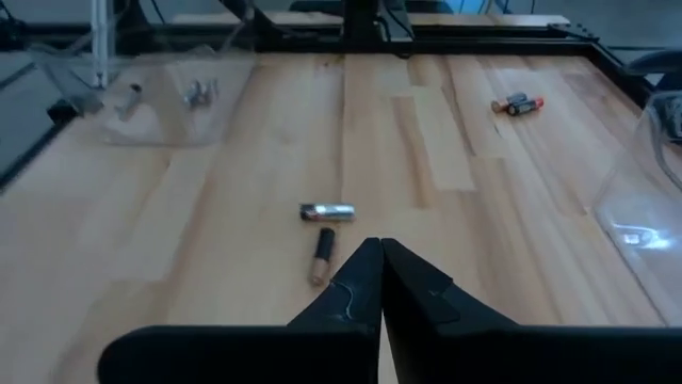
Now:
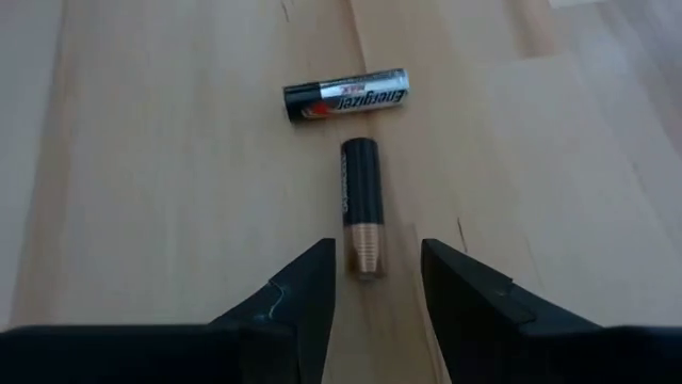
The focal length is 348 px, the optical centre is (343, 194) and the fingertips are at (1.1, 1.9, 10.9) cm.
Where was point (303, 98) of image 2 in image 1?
[308, 209]
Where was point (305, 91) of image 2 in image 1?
[309, 206]
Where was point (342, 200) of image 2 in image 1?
[314, 251]
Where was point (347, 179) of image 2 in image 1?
[318, 243]
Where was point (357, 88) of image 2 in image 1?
[331, 208]
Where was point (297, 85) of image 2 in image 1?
[307, 204]
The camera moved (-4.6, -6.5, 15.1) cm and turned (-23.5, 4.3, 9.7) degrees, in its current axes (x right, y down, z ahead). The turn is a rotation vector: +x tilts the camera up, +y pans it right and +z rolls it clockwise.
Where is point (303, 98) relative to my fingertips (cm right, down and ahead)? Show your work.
In image 1: (308, 209)
Lens distortion: small
With the camera's turn undone = (308, 209) rotated by (23.5, -4.3, -9.7) degrees = (268, 69)
Disparity in x = 268 − 303 = -35 px
Pixels from centre = 268 − 343 = -75 px
Depth = (focal length × move right − pixels from centre × move ahead) ÷ disparity = (348 × (-4.6) − (-75) × 15.1) ÷ (-35) = (-1600.8 − (-1132.5)) ÷ (-35) = -468.3 ÷ (-35) = 13.4 cm
Right of the camera = (x − centre x) × depth ÷ focal length = (303 − 343) × 13.4 ÷ 348 = -1.5 cm
Down from the camera = (y − centre y) × depth ÷ focal length = (98 − 194) × 13.4 ÷ 348 = -3.7 cm
Offset = (right, down, depth) − fingertips = (-1.5, -3.7, 13.4) − (1.1, 1.9, 10.9) = (-2.6, -5.6, 2.5) cm
Would the fingertips close on that exact spot? no
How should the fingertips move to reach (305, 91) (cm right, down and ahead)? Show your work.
In image 1: (309, 206)
Lens distortion: small
With the camera's turn undone = (309, 206) rotated by (23.5, -4.3, -9.7) degrees = (269, 65)
Disparity in x = 269 − 305 = -36 px
Pixels from centre = 269 − 343 = -74 px
Depth = (focal length × move right − pixels from centre × move ahead) ÷ disparity = (348 × (-4.6) − (-74) × 15.1) ÷ (-36) = (-1600.8 − (-1117.4)) ÷ (-36) = -483.4 ÷ (-36) = 13.4 cm
Right of the camera = (x − centre x) × depth ÷ focal length = (305 − 343) × 13.4 ÷ 348 = -1.5 cm
Down from the camera = (y − centre y) × depth ÷ focal length = (91 − 194) × 13.4 ÷ 348 = -4.0 cm
Offset = (right, down, depth) − fingertips = (-1.5, -4.0, 13.4) − (1.1, 1.9, 10.9) = (-2.6, -5.9, 2.5) cm
Would the fingertips close on that exact spot? no
